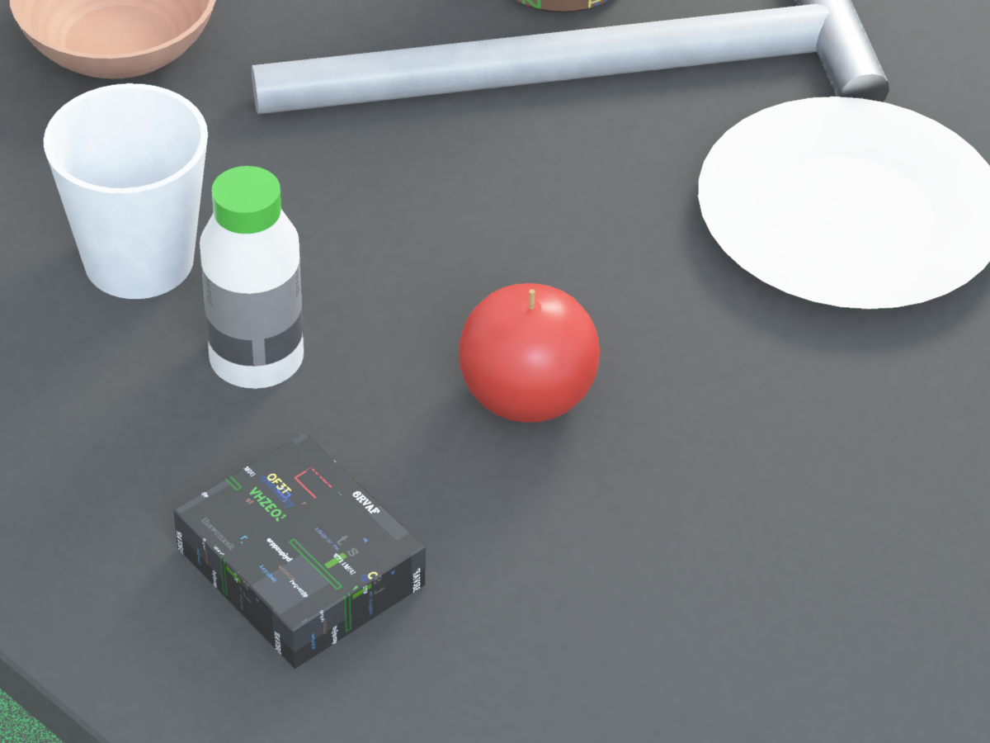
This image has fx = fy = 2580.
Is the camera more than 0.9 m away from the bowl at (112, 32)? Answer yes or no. yes
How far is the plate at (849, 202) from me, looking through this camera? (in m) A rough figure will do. 1.3 m
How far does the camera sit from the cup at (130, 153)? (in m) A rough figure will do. 1.2 m
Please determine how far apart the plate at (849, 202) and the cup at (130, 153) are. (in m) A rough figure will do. 0.4 m
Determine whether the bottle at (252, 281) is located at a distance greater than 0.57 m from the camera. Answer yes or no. yes
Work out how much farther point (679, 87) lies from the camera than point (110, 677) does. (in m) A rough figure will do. 0.3 m
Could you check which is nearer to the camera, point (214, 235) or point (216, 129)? point (214, 235)
